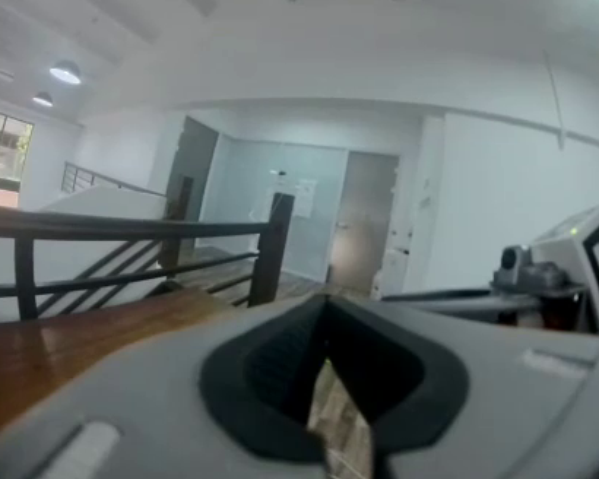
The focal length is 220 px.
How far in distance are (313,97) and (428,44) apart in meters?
1.228

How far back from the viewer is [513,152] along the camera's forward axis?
1.199m

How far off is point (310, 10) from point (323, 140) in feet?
7.706

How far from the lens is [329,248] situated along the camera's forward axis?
161.61 inches

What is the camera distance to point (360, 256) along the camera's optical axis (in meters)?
3.982

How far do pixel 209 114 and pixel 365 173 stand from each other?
3.255m

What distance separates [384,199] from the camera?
371.9cm

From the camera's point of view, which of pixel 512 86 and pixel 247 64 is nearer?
pixel 512 86

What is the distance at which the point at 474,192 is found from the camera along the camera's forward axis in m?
1.376

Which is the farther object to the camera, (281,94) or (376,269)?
(376,269)

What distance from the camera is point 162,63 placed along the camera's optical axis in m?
2.582

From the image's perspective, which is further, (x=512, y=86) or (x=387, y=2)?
(x=387, y=2)

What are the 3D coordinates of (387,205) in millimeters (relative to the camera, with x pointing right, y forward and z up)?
(1580, 3715, 576)

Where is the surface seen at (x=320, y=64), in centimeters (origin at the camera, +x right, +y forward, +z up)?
(18.6, 168.0, 166.8)

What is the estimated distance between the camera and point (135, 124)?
10.662 feet

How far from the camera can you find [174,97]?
2431mm

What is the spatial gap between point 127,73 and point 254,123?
298.8 centimetres

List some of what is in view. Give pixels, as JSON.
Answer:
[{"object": "table", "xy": [31, 367]}]
